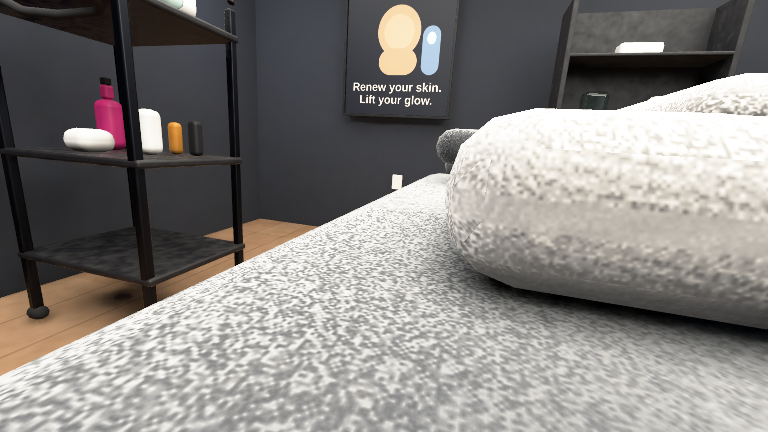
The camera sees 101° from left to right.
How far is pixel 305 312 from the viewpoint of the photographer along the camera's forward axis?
202 mm

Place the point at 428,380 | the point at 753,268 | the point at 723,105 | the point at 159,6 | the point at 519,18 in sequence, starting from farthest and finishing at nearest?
the point at 519,18 > the point at 159,6 > the point at 723,105 > the point at 753,268 > the point at 428,380

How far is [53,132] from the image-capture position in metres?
1.653

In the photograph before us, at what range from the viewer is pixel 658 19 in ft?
6.321

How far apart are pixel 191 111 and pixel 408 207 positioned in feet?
8.199

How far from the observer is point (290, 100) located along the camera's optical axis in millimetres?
3003

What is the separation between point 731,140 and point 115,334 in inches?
14.13

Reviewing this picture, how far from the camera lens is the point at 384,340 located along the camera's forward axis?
0.178 m

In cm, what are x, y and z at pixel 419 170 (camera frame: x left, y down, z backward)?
(-31.0, -39.7, -278.6)

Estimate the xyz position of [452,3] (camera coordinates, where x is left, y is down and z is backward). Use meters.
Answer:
(-0.513, -1.592, -2.394)

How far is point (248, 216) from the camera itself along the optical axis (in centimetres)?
317.4

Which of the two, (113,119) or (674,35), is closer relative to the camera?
(113,119)

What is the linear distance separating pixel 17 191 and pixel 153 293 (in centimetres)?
72.9

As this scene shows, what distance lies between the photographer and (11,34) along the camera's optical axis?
4.815ft

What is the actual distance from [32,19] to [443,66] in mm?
2254

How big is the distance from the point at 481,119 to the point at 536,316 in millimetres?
2590

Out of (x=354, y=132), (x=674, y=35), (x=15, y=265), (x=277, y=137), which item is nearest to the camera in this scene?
(x=15, y=265)

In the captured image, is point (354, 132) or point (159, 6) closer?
point (159, 6)

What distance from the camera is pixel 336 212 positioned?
308.9 centimetres

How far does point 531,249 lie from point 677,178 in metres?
0.085

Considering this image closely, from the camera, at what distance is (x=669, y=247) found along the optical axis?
0.182 meters

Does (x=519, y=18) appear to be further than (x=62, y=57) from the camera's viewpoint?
Yes

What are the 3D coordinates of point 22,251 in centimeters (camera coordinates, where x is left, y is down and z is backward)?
(147.9, 14.5, -130.7)
